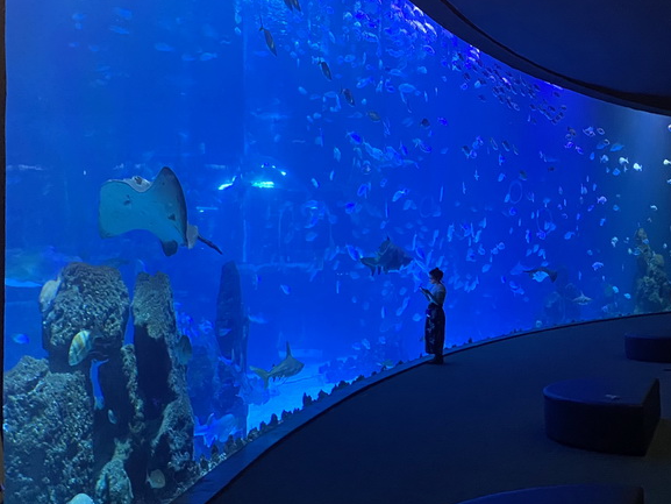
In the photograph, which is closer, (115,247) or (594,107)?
(115,247)

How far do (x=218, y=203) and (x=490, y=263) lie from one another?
34.9 feet

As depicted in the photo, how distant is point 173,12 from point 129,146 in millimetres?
2040

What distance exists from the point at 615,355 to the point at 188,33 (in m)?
8.50

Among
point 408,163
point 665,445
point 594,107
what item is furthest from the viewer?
point 594,107

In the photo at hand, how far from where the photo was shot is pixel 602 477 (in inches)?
210

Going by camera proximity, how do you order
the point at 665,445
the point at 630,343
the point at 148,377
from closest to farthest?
the point at 665,445 < the point at 148,377 < the point at 630,343

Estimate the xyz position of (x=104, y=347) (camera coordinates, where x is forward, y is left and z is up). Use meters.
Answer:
(6.67, 2.01, -0.83)

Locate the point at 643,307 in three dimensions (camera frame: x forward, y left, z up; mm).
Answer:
(23045, -10212, -1862)

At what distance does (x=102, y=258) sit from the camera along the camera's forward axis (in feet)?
24.4

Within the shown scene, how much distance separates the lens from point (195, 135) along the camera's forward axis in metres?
11.0

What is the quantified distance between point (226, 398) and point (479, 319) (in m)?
11.2

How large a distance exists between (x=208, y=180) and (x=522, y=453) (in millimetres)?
6228

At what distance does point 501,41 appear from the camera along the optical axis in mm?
14695

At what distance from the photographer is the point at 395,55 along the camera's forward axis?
16.3 m

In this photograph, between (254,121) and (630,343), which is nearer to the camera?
(630,343)

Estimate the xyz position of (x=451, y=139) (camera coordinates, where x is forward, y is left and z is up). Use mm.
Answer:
(18761, -3089, 2988)

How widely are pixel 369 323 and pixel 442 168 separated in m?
4.56

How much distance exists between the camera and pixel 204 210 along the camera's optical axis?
10.9 m

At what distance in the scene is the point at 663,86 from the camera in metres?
17.5

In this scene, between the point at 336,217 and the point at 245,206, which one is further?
the point at 336,217

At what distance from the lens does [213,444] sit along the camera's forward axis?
9.08m

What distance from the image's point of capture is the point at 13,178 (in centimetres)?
748
